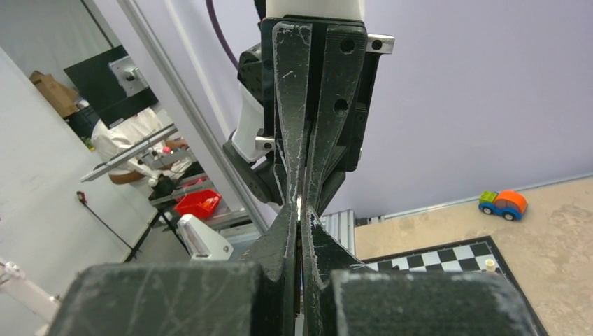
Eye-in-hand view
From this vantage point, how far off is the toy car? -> Approx. 72cm.
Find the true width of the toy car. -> Approx. 6cm.
